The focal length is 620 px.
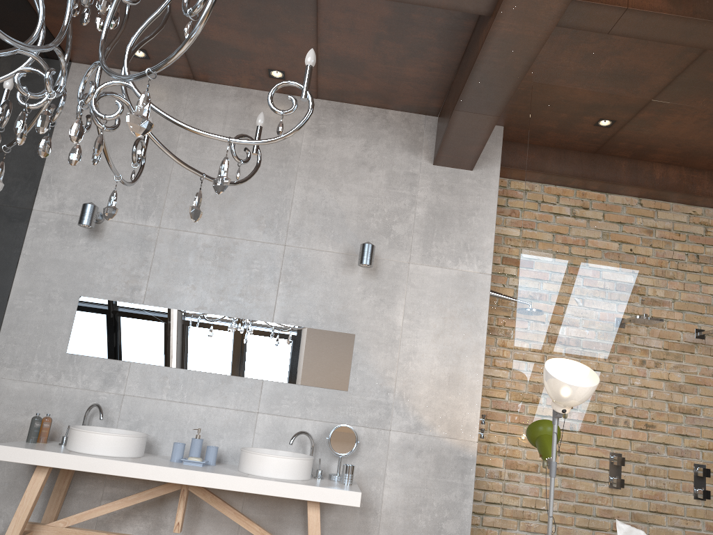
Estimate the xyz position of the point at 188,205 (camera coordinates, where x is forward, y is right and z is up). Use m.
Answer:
(4.27, -1.16, 0.43)

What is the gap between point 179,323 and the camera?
4.08 meters

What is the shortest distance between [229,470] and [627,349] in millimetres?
2413

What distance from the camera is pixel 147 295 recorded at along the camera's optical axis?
4118 mm

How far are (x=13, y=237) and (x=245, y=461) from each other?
2.11 m

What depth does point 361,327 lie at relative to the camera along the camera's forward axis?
13.6 ft

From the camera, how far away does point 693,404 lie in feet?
11.6

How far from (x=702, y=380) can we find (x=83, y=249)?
13.0 feet

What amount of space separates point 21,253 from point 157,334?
1.07 m

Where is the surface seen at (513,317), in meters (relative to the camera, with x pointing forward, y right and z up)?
(4.67, 1.19, -0.38)

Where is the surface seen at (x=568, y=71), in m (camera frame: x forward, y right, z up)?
(3.78, 1.30, 1.20)

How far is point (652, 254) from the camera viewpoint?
147 inches

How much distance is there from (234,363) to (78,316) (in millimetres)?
1070

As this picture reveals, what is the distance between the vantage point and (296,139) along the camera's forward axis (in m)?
4.43

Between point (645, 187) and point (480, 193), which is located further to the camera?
point (480, 193)

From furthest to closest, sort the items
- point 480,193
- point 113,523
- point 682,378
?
point 480,193 > point 113,523 > point 682,378

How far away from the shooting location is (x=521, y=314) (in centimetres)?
359

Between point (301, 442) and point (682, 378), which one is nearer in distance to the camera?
point (682, 378)

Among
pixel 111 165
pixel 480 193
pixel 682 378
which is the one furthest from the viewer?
pixel 480 193

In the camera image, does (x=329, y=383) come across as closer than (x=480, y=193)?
Yes

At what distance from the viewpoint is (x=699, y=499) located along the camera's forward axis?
11.2 ft

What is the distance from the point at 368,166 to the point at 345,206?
1.14 feet

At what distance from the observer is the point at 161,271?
4.16 m
